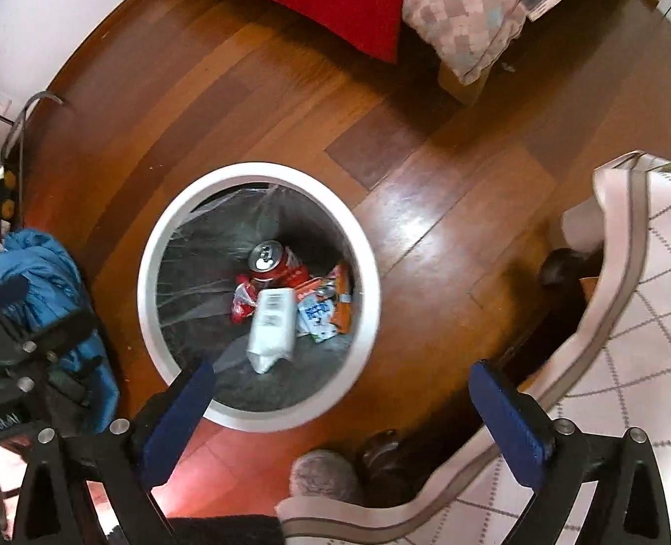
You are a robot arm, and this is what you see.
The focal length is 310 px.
What depth does the camera see the can near 272,261 at? Measure in m. Answer in JSON.
Answer: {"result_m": 0.404}
Taking the spot at 331,218 as the closer one, how much farther is the spot at 245,492? Measure in m. Answer in JSON.
Answer: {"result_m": 0.251}
Can you tell how far the spot at 201,228 is from the camera? Measure in m. Answer in JSON.
Answer: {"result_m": 0.310}
Estimate the camera's range to the spot at 351,395. Measure in m. Answer in JSON.
Answer: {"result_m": 0.493}
